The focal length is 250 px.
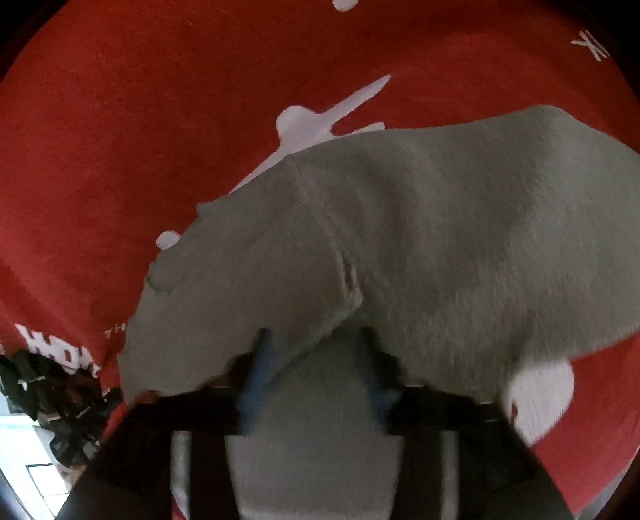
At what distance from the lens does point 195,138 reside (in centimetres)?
16.1

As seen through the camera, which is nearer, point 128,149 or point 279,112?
point 128,149

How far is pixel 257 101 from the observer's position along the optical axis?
0.16 m

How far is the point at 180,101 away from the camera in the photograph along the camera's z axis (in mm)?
127

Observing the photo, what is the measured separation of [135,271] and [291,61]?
0.29 metres

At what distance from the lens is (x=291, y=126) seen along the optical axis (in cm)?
19.4

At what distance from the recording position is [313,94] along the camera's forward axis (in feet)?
0.56

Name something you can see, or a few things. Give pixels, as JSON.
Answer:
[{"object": "grey garment", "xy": [420, 223]}]

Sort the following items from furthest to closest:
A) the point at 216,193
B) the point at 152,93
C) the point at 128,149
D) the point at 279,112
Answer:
the point at 216,193, the point at 279,112, the point at 128,149, the point at 152,93

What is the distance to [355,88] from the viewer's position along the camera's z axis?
0.17m

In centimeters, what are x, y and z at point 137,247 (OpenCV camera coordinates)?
(-19.9, -2.8, 22.6)

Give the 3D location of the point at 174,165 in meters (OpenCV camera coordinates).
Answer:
(-0.119, -0.091, 0.173)

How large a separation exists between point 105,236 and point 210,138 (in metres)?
0.15

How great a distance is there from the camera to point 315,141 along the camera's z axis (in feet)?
0.62

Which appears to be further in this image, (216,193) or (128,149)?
(216,193)

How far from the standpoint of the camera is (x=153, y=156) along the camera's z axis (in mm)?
154

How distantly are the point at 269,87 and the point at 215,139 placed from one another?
0.06m

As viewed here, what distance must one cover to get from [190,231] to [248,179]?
8.6cm
